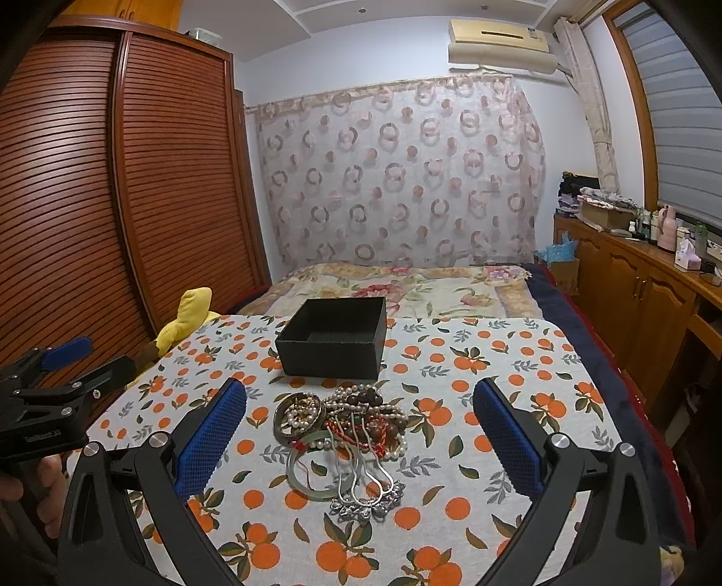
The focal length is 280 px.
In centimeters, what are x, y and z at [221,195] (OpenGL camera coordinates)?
(-66.5, 52.4, -115.0)

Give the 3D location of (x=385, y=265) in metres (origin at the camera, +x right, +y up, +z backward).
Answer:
(0.211, 0.326, -2.302)

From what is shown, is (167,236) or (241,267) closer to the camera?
(167,236)

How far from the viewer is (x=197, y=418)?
7.9cm

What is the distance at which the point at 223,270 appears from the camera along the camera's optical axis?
119.3cm

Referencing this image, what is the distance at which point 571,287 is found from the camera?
58.86 inches

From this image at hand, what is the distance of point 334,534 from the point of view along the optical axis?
6.48 inches

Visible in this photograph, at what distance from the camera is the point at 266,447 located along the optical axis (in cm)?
25.3

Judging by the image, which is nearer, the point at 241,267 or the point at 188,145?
the point at 188,145

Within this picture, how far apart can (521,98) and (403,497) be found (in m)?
2.466

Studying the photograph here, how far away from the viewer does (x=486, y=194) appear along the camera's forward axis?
1.860m

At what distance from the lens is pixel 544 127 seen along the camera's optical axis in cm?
148.8

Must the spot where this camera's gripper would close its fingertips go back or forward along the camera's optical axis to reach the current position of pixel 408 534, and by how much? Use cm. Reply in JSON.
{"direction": "forward", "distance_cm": 2.9}

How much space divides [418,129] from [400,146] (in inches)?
7.99

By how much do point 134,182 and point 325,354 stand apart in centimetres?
93.6

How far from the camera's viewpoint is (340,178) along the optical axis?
81.50 inches

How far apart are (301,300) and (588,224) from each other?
183.9 centimetres

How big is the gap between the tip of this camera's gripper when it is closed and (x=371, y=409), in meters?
0.164

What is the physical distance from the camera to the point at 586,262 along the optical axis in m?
1.352

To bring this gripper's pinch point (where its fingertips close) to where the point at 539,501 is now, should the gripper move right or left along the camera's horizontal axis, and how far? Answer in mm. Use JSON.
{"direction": "right", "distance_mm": 41}

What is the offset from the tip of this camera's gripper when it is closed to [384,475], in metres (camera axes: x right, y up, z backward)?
(0.021, -0.117, -0.087)

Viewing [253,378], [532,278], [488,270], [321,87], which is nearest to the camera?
[253,378]

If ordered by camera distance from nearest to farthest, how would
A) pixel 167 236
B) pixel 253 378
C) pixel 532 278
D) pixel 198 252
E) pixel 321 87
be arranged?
pixel 253 378 < pixel 167 236 < pixel 198 252 < pixel 532 278 < pixel 321 87

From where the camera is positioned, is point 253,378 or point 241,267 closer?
point 253,378

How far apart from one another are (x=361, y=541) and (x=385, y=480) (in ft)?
0.210

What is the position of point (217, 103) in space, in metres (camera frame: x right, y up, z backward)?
(-0.709, 1.004, -0.980)

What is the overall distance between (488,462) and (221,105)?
163.7cm
